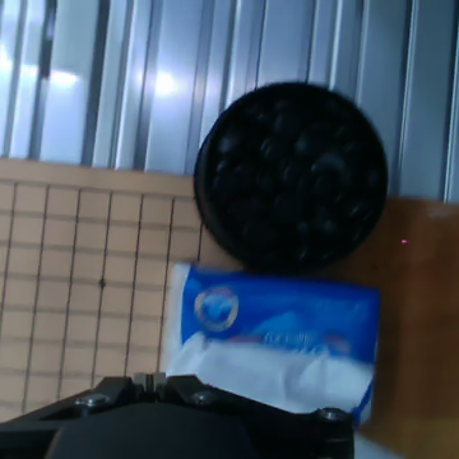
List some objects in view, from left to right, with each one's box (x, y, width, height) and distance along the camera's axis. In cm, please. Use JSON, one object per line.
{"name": "blue tissue pack", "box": [180, 266, 200, 97], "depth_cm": 39.7}
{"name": "black round bowl", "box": [194, 83, 194, 190], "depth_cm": 40.5}

